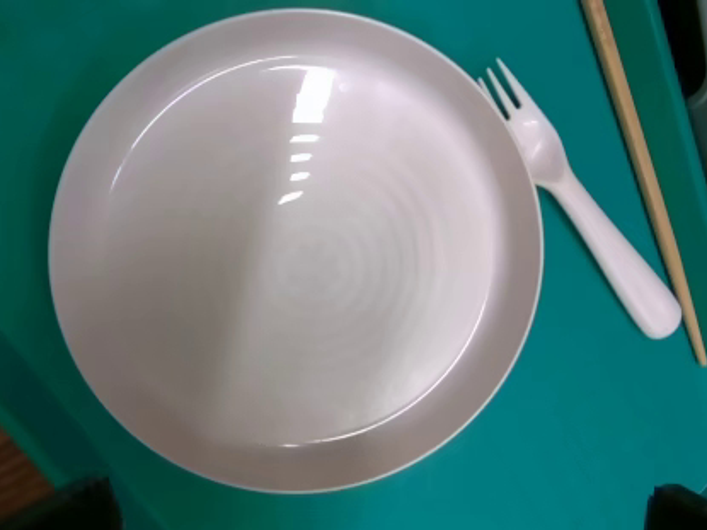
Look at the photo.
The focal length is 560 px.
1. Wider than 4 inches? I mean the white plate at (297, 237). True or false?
true
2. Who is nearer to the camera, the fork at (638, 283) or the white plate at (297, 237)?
the white plate
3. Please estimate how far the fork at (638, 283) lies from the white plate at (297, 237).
approx. 0.158 metres
